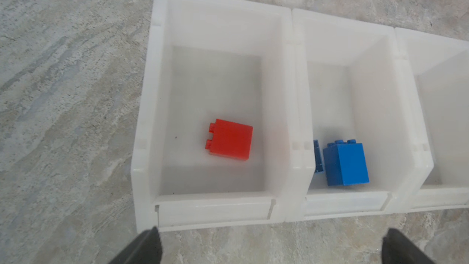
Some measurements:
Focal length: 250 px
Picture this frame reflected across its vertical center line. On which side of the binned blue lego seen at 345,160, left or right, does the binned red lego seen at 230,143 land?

Right

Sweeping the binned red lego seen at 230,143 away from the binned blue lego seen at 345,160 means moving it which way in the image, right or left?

Left

